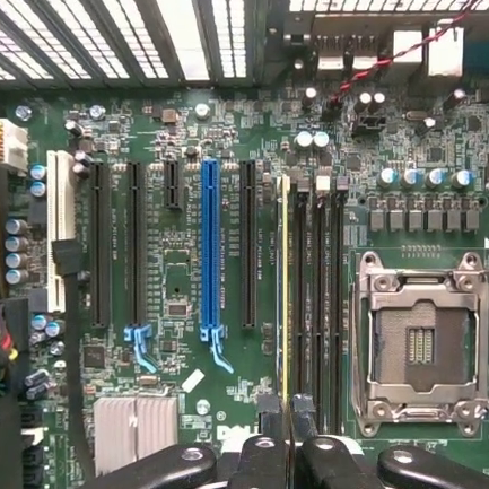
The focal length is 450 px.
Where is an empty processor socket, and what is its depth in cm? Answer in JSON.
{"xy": [422, 345], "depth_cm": 24.7}
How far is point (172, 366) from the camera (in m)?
0.251
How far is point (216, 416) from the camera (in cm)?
25.1
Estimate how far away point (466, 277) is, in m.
0.241
